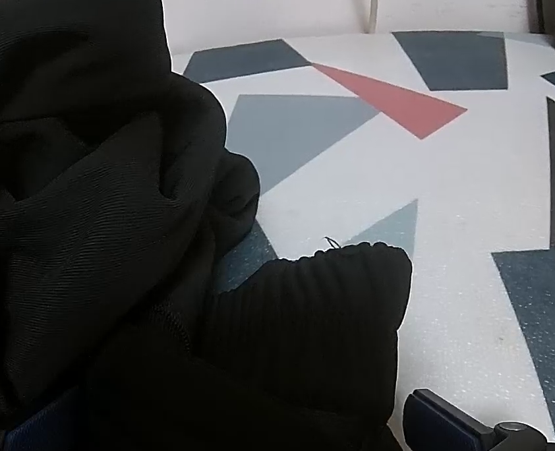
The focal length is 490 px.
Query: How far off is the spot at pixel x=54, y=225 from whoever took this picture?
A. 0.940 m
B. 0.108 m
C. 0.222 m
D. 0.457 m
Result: B
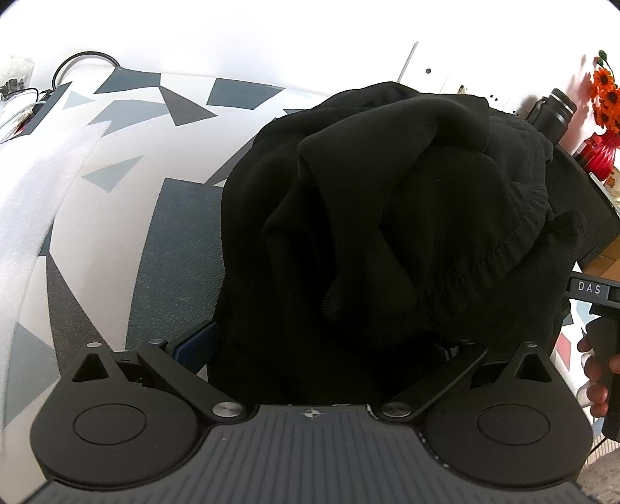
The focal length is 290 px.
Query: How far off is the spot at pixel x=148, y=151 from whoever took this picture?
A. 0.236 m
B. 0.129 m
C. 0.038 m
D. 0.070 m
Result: A
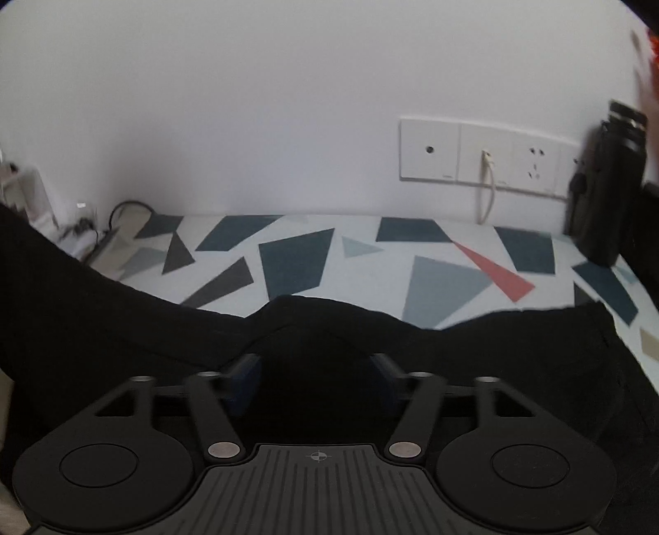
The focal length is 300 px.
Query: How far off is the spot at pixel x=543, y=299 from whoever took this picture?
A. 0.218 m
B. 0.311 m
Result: B
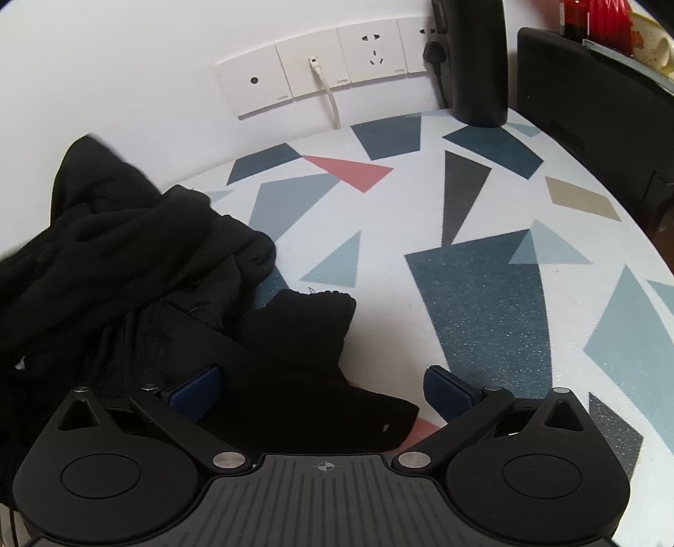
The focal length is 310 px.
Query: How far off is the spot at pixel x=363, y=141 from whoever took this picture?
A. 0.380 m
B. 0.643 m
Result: A
